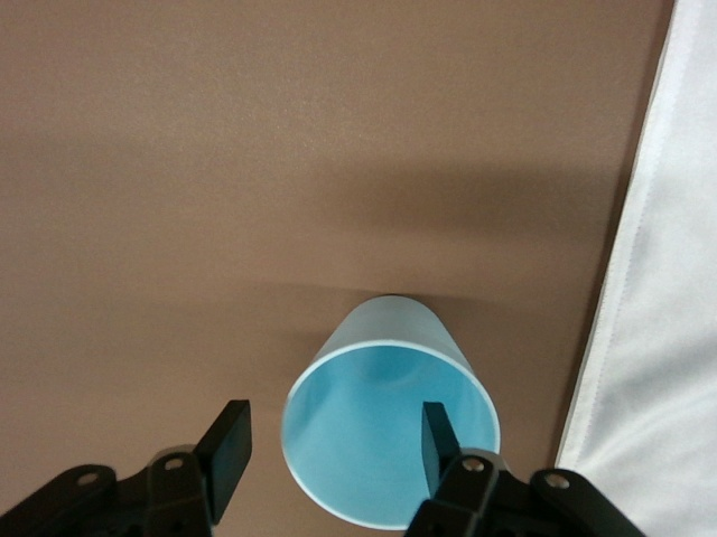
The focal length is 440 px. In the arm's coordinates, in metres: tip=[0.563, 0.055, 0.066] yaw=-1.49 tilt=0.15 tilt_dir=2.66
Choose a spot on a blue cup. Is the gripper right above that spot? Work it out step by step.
Blue cup: at (392, 358)
Spot straight below the gripper: (353, 359)
Error right in the picture ~ 0.021 m
Error up in the picture ~ 0.001 m
Picture right, in the arm's axes = (cos(yaw), sin(yaw)) = (cos(-1.49), sin(-1.49)) = (0.081, -0.997)
Picture up, in the arm's axes = (-sin(yaw), cos(yaw)) = (0.997, 0.081)
Move = error right * picture right + error up * picture up = 0.021 * (0.081, -0.997) + 0.001 * (0.997, 0.081) = (0.003, -0.021) m
New position = tip + move = (0.563, 0.055) + (0.003, -0.021) = (0.566, 0.034) m
Distance to move = sqrt(0.003**2 + (-0.021)**2) = 0.021 m
Lined up (within 0.02 m)? 0.021 >= 0.02, so no
